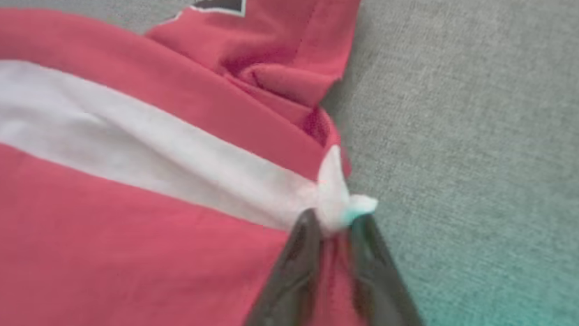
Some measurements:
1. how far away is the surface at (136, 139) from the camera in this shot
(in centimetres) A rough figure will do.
Roughly 12cm.
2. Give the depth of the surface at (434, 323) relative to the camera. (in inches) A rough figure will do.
Close to 3in.
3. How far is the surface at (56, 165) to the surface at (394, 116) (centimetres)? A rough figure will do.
The distance is about 12cm.
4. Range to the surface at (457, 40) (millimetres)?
130mm.
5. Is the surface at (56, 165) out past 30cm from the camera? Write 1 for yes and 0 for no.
0
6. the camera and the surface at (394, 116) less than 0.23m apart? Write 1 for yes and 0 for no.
1
